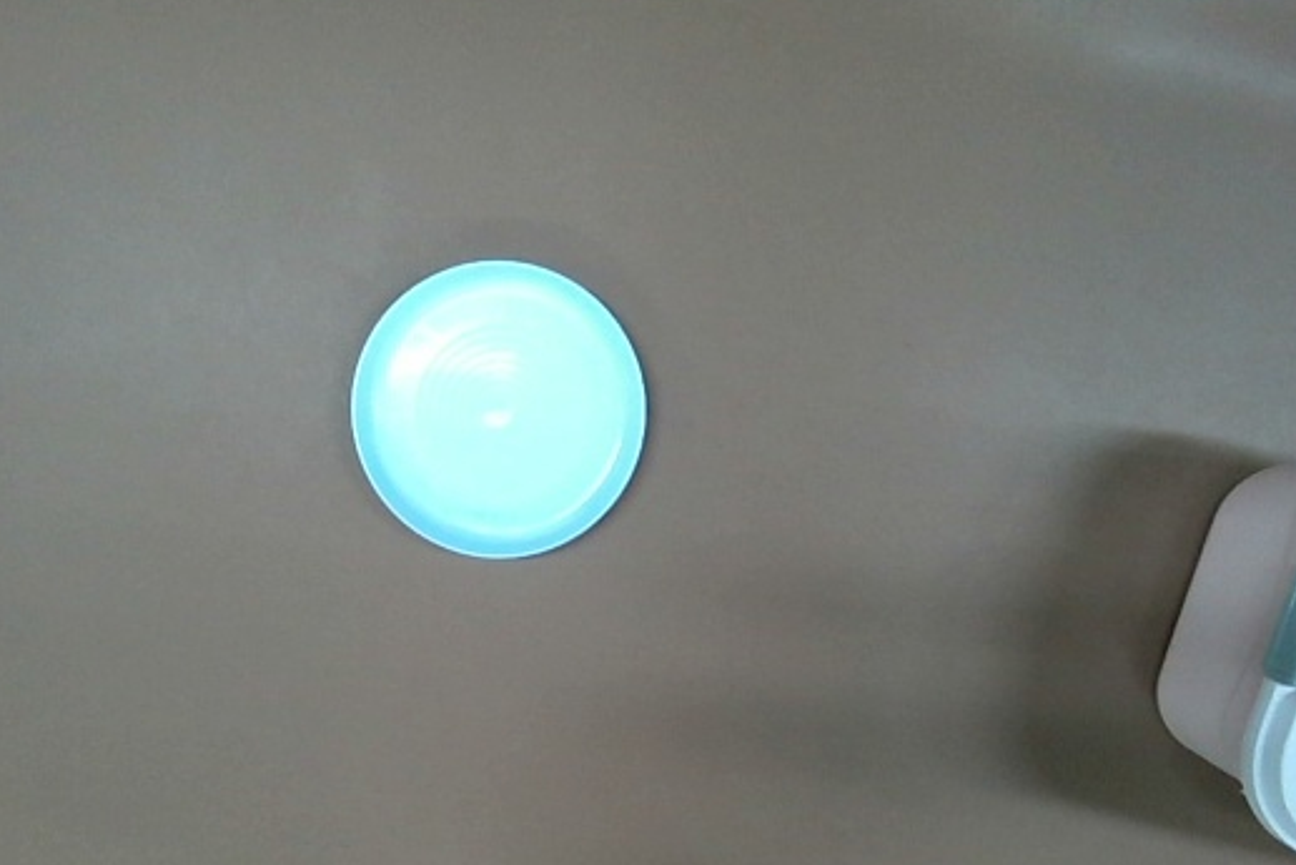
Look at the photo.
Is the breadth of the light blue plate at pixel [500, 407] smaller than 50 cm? Yes.
